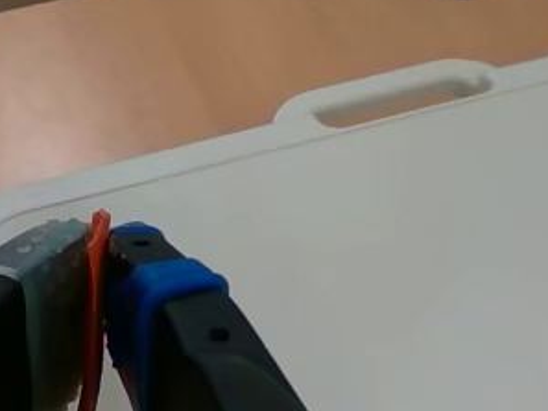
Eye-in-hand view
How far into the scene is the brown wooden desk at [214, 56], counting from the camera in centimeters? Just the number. 75.5
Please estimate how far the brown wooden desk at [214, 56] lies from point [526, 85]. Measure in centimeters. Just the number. 39.4
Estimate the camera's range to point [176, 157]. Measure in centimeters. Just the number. 37.6
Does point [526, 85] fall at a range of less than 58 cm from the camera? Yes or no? Yes
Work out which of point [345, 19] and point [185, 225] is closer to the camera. point [185, 225]
